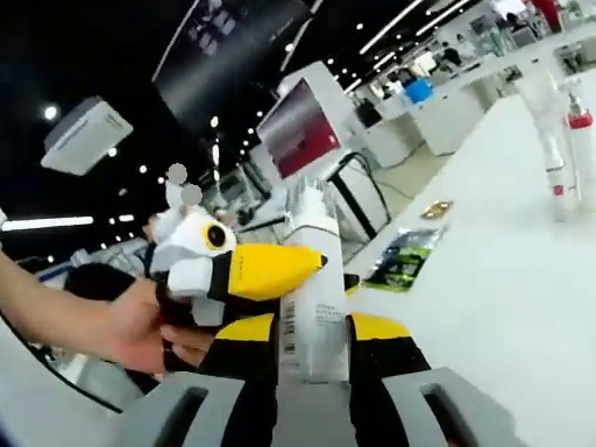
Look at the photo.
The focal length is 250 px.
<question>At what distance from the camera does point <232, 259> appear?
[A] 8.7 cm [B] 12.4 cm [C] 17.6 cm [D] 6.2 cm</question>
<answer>[B] 12.4 cm</answer>
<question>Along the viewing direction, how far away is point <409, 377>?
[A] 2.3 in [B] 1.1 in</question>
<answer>[A] 2.3 in</answer>
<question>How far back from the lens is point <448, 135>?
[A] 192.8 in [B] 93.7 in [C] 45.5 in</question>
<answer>[B] 93.7 in</answer>
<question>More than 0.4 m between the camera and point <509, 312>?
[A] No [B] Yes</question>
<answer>[A] No</answer>
